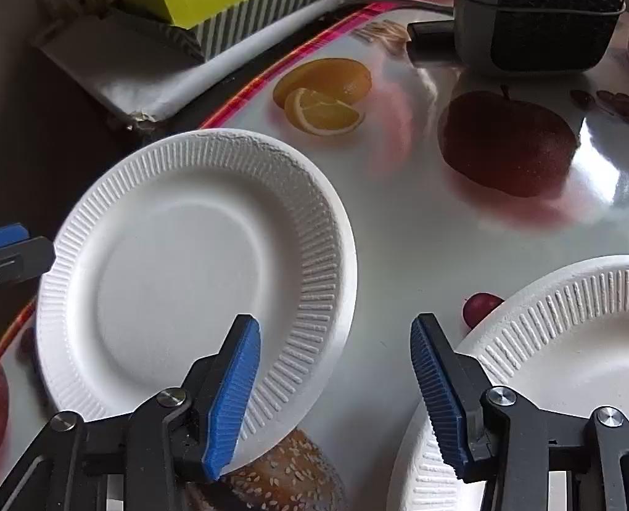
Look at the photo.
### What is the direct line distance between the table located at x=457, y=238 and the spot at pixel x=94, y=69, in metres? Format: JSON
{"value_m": 0.45}

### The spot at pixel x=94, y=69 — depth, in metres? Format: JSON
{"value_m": 0.37}

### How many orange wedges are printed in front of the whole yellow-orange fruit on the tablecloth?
One wedge

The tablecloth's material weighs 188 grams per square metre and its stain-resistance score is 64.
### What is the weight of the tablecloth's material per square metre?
The tablecloth's material weighs 188 grams per square metre.

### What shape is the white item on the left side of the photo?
Round

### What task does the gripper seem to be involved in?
It seems to be handling or setting out disposable tableware on a table.

